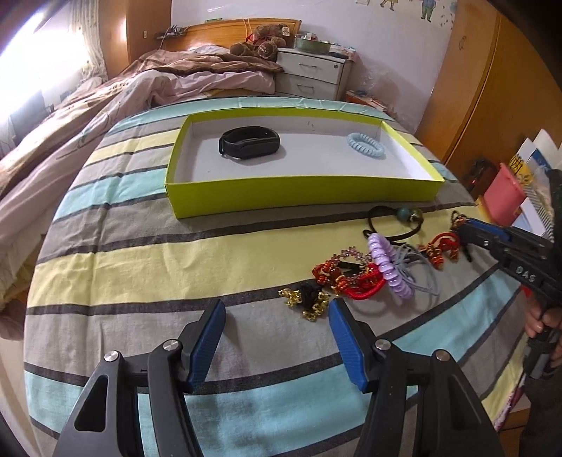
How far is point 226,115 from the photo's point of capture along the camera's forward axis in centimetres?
22.6

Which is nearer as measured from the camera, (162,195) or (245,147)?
(162,195)

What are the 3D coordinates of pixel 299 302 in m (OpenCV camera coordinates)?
(0.012, 0.032, 0.122)

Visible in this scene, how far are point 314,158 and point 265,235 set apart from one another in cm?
12.0

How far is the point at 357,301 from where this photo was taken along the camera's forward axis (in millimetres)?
134

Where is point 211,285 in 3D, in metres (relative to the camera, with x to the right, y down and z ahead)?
(-0.042, 0.025, 0.130)

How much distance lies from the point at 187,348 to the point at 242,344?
46 mm

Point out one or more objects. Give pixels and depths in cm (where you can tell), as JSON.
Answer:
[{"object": "round teal bead", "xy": [403, 214], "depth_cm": 17.8}, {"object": "black-and-gold trinket", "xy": [309, 302], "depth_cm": 12.1}, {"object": "glossy lilac spiral tie", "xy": [388, 266]}]

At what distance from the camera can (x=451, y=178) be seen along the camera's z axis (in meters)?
0.260

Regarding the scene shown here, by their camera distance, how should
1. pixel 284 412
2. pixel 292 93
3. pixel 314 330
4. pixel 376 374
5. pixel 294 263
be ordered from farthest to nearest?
pixel 292 93 → pixel 294 263 → pixel 314 330 → pixel 284 412 → pixel 376 374

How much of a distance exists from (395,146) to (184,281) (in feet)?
1.007

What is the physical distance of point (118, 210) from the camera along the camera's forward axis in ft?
0.503

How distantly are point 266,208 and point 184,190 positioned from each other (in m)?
0.065

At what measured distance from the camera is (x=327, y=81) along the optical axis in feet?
3.057

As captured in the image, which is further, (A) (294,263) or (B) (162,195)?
(B) (162,195)

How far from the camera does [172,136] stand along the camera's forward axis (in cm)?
23.6

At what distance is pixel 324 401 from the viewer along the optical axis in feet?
0.313

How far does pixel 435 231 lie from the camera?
0.604 feet
